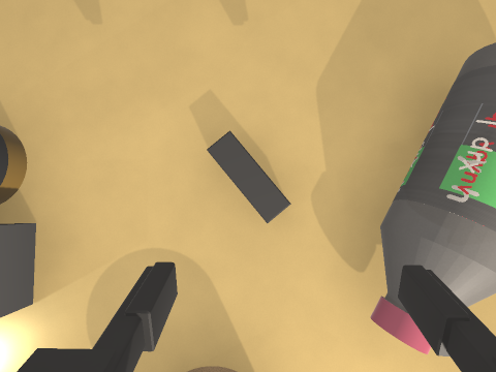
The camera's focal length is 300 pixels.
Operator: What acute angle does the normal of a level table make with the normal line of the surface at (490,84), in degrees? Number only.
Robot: 52
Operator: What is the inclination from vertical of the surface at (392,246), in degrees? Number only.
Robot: 9
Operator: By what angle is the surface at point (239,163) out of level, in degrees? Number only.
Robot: 0
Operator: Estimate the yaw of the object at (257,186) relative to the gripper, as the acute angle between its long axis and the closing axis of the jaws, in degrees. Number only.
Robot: 50
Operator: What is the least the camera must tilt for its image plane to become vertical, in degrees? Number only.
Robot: 85
